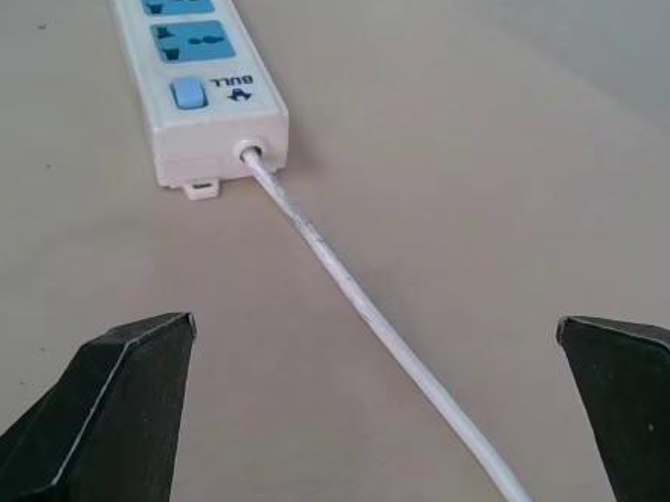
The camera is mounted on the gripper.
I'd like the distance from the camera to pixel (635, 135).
35.0 centimeters

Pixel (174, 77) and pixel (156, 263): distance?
8.2 centimeters

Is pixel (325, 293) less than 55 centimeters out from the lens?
Yes

